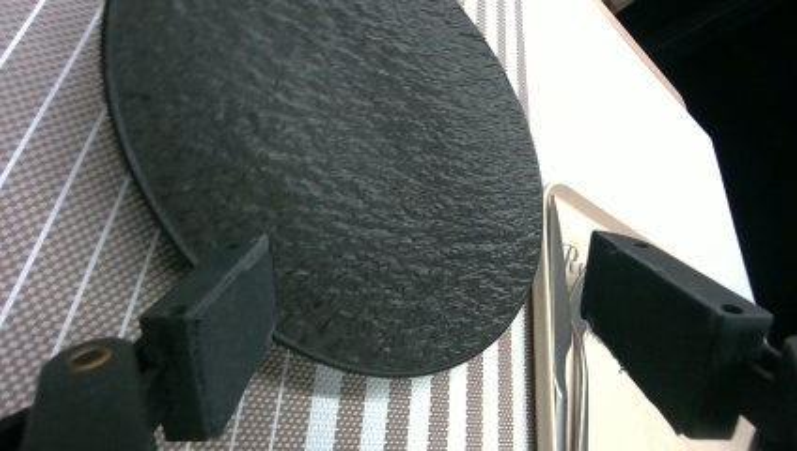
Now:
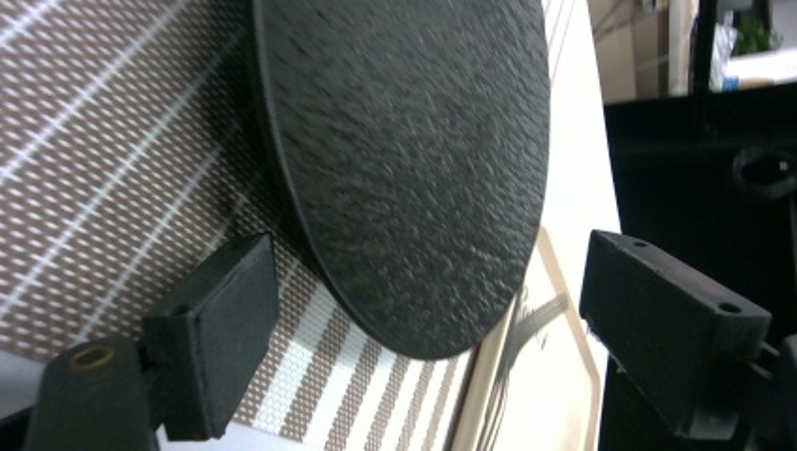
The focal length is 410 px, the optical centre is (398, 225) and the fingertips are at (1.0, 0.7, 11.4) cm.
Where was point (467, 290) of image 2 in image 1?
[474, 287]
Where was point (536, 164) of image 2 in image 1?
[516, 136]
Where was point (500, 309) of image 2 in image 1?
[522, 289]
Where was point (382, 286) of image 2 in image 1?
[365, 327]
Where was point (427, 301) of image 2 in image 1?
[427, 318]
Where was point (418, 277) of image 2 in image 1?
[409, 300]
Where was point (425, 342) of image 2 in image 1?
[432, 356]
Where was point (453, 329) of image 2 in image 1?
[467, 331]
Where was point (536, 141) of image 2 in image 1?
[507, 115]
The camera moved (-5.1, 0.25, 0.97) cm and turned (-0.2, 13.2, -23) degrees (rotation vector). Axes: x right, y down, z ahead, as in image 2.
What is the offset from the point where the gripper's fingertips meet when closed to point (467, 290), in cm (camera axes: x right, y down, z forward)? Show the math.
Match in image 1: (474, 287)
Lens distortion: small
With the camera's turn undone = (474, 287) rotated by (0.2, -13.2, 23) degrees = (352, 291)
Disparity in x = 352 - 467 = -115 px
Pixels from centre = 352 - 398 = -46 px
Depth = (focal length * move right - pixels from centre * move ahead) / disparity = (410 * (-5.1) - (-46) * 0.97) / (-115) = (-2091 - (-44.62)) / (-115) = -2046.38 / (-115) = 17.8 cm
Right of the camera = (x - centre x) * depth / focal length = (467 - 398) * 17.8 / 410 = 3.0 cm
Down from the camera = (y - centre y) * depth / focal length = (290 - 225) * 17.8 / 410 = 2.8 cm
Offset = (right, down, depth) - fingertips = (3.0, 2.8, 17.8) - (1.0, 0.7, 11.4) = (2.0, 2.1, 6.4) cm
Between the fingers? no
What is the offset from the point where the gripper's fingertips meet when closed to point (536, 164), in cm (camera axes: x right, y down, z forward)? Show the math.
Match in image 1: (516, 136)
Lens distortion: small
With the camera's turn undone = (516, 136) rotated by (0.2, -13.2, 23) degrees = (445, 171)
Disparity in x = 445 - 536 = -91 px
Pixels from centre = 445 - 398 = 47 px
Depth = (focal length * move right - pixels from centre * move ahead) / disparity = (410 * (-5.1) - 47 * 0.97) / (-91) = (-2091 - 45.59) / (-91) = -2136.59 / (-91) = 23.5 cm
Right of the camera = (x - centre x) * depth / focal length = (536 - 398) * 23.5 / 410 = 7.9 cm
Down from the camera = (y - centre y) * depth / focal length = (164 - 225) * 23.5 / 410 = -3.5 cm
Offset = (right, down, depth) - fingertips = (7.9, -3.5, 23.5) - (1.0, 0.7, 11.4) = (6.9, -4.2, 12.1) cm
Between the fingers? no
